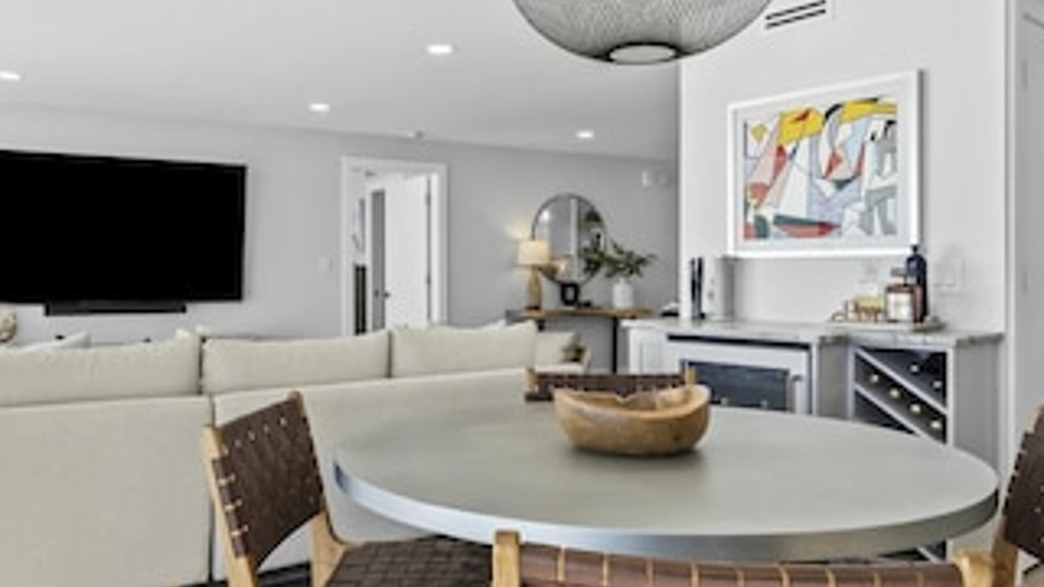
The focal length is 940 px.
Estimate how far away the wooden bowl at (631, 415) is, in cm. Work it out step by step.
Edges: (557, 421), (710, 415)
Real span ≈ 27.0 cm
Span in pixels = √((710 - 557)² + (421 - 415)²) = 153 px
Depth = focal length × real span / span in pixels = 940 × 27.0 / 153 = 165.9 cm
